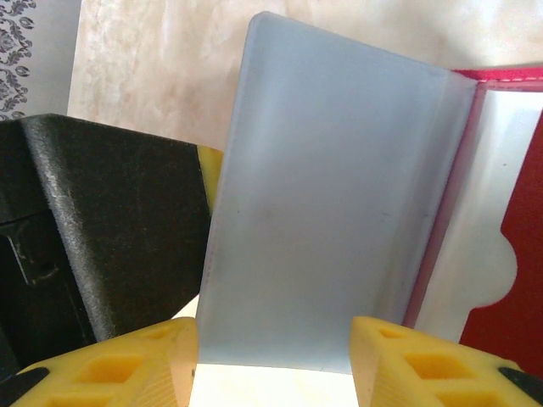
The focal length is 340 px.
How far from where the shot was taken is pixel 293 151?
84 mm

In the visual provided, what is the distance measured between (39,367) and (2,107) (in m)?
0.510

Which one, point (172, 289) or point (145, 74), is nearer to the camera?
point (172, 289)

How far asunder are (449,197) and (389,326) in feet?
0.140

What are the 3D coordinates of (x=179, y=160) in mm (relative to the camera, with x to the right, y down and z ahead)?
(-23, -12, 83)

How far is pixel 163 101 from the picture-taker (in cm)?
23.5

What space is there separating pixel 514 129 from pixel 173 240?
95 mm

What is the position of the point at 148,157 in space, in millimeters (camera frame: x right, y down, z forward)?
(-29, -12, 78)

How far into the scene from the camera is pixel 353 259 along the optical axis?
93mm

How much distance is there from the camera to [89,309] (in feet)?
0.252

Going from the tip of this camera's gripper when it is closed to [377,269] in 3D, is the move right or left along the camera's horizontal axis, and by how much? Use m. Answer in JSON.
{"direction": "right", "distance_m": 0.029}

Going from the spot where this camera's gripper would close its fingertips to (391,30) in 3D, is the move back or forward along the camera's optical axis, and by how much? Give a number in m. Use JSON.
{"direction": "forward", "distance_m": 0.021}

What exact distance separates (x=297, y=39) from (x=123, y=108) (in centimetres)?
25.6

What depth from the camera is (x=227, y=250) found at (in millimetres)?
88

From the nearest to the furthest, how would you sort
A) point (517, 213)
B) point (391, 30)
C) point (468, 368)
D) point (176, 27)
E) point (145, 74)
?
point (468, 368) → point (517, 213) → point (391, 30) → point (176, 27) → point (145, 74)

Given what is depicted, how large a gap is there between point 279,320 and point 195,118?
148 mm

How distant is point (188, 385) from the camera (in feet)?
0.282

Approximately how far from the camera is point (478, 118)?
3.68 inches

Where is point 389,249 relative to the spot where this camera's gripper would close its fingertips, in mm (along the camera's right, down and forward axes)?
(33, -23, 1)

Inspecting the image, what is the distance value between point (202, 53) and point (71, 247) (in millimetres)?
164

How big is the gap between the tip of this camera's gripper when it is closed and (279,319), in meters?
0.004

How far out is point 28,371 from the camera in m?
0.063

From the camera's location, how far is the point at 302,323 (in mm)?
96

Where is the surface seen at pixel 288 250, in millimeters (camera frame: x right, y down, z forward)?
(4, 12, 90)

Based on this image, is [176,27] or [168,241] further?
[176,27]

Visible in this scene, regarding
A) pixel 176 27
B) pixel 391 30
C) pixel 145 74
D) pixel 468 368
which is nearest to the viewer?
pixel 468 368

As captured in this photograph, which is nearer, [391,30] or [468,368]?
[468,368]
